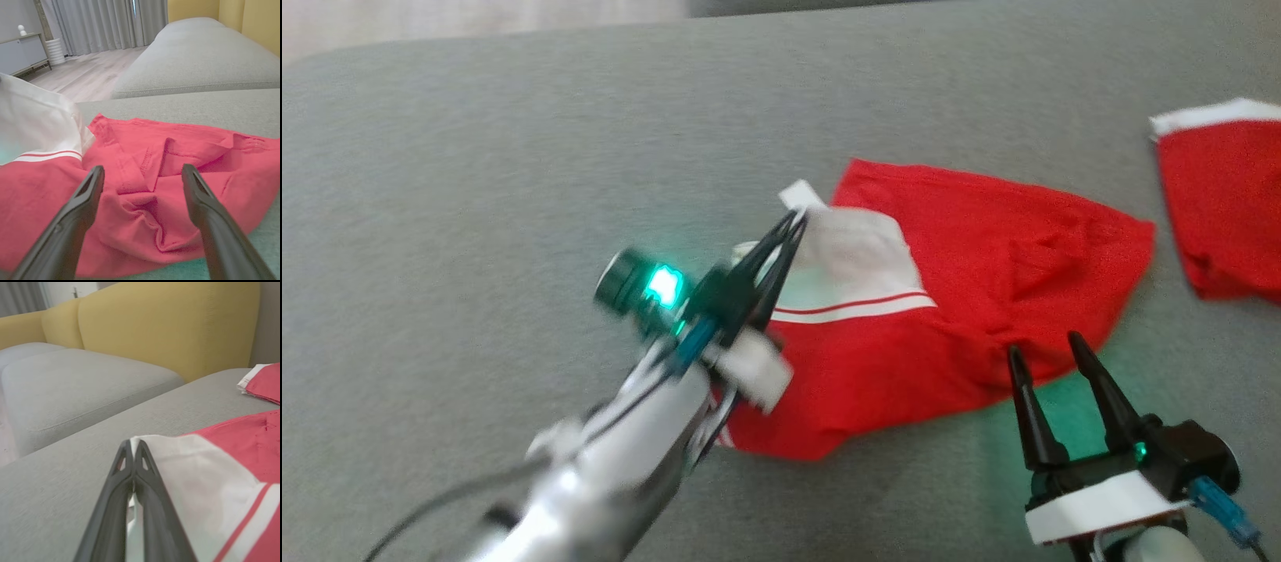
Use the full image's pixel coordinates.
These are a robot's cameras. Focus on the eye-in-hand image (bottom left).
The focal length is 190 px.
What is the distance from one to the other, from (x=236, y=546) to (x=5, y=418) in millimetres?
1554

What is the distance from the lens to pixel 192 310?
0.604 meters

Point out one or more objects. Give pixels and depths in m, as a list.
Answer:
- yellow backrest [156, 325]: 0.740 m

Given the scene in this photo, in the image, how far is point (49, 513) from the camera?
18.2cm

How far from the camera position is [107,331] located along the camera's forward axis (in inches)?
41.81

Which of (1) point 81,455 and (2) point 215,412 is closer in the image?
(1) point 81,455

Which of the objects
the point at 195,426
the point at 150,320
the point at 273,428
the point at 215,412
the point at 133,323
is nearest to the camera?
the point at 273,428

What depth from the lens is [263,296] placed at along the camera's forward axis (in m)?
0.673

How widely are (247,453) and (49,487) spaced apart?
22.8 cm

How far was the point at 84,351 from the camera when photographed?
116.9 cm

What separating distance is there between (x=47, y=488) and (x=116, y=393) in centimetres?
36.6

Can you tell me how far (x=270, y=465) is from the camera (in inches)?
7.17

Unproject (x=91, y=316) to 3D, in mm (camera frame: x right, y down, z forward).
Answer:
(-299, -645, 1167)

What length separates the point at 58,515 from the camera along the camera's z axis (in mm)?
180

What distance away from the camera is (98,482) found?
0.210 metres

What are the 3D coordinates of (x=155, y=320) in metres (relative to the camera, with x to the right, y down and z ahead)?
(0.061, -0.386, 0.736)

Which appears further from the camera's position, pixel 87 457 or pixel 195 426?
pixel 195 426

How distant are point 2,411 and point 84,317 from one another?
3.059 feet
